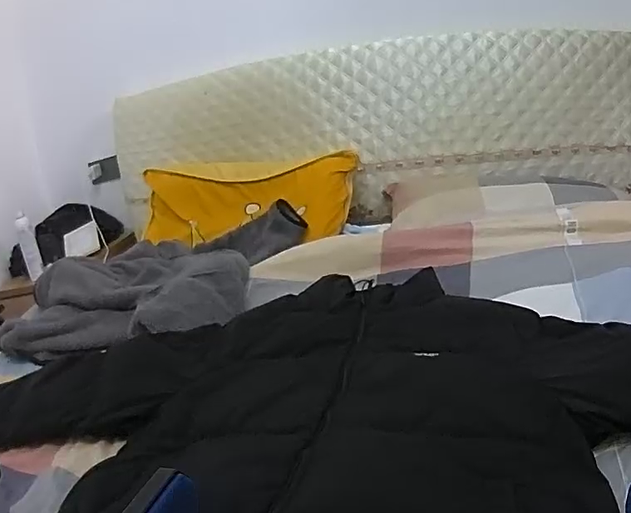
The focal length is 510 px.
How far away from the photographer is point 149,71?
5.208 ft

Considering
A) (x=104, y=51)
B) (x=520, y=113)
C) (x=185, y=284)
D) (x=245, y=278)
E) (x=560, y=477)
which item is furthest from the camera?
(x=104, y=51)

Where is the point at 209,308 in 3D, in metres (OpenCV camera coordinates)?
(-0.185, 0.085, 0.867)

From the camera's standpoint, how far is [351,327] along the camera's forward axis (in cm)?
71.5

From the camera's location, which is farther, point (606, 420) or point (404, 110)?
point (404, 110)

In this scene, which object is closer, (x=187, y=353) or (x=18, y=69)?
(x=187, y=353)

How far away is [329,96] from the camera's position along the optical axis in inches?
55.19

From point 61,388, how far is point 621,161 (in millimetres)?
1441

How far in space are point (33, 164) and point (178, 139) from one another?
0.736 metres

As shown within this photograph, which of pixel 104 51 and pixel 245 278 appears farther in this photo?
pixel 104 51

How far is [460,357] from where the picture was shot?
0.591m

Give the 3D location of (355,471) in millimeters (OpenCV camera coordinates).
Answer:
(32, 190, 427)

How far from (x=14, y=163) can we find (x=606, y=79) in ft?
6.533

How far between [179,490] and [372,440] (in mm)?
395

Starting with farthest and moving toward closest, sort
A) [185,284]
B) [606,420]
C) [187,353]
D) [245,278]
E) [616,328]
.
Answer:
[245,278] → [185,284] → [187,353] → [616,328] → [606,420]

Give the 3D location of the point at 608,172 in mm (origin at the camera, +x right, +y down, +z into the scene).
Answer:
(810, -262, 1262)

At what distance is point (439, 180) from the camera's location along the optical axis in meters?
1.329

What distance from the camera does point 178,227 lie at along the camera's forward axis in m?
1.415

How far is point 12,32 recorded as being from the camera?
1628 mm

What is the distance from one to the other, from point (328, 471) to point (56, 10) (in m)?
1.910

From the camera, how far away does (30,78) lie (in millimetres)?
1700

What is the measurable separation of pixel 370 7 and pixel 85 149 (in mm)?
1110

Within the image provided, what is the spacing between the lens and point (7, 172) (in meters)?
1.648
